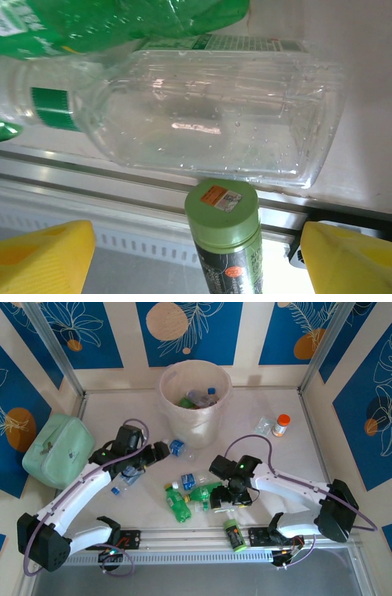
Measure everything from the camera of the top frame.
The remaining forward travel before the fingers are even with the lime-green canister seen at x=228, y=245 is 36 millimetres.
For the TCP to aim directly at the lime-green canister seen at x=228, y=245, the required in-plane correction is 19 millimetres right and 48 millimetres down.
